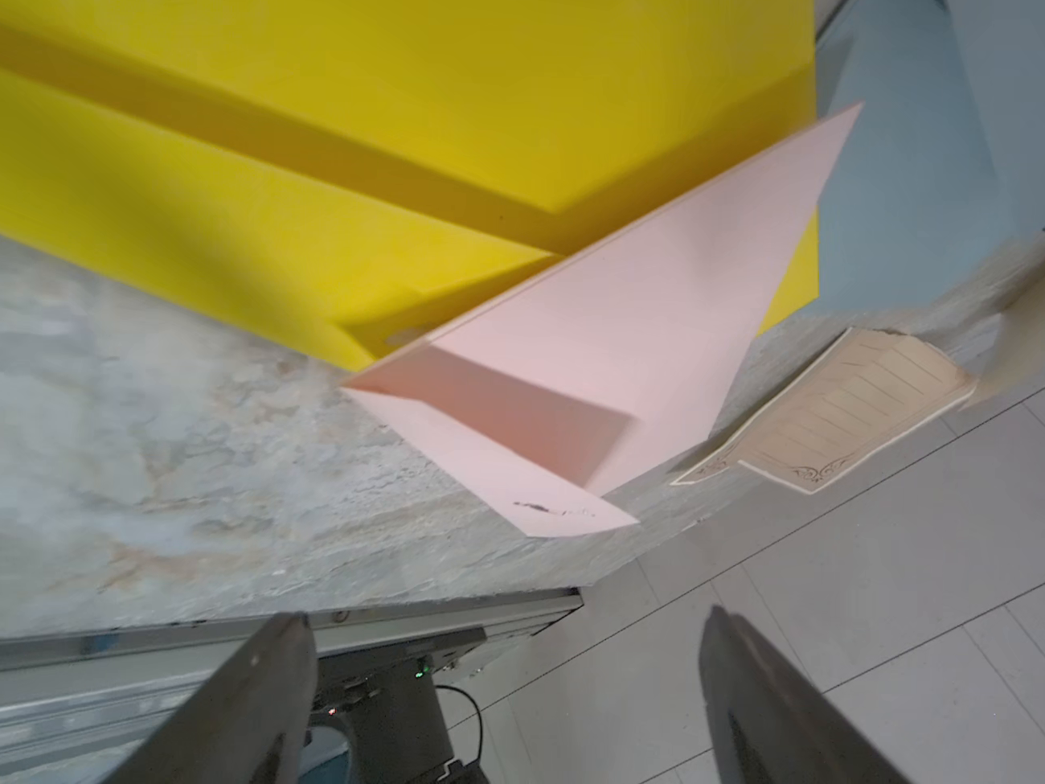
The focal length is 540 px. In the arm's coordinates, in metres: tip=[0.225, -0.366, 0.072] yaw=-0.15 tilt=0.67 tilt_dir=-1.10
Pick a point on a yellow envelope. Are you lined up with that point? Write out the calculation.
Yellow envelope: at (259, 27)
Where the gripper would land, going straight down: (419, 394)
Error right in the image ≈ -0.004 m
Error up in the image ≈ 0.073 m
Image right, in the arm's axes = (cos(yaw), sin(yaw)) = (cos(-0.15), sin(-0.15)) = (0.989, -0.149)
Image up, in the arm's axes = (-sin(yaw), cos(yaw)) = (0.149, 0.989)
Move = error right × image right + error up × image up = -0.004 × (0.989, -0.149) + 0.073 × (0.149, 0.989) = (0.007, 0.073) m
Target = tip + move = (0.225, -0.366) + (0.007, 0.073) = (0.232, -0.293) m
Length of the move = √(0.007² + 0.073²) = 0.073 m
Lined up (within 0.02 m)? 0.073 ≥ 0.02, so no
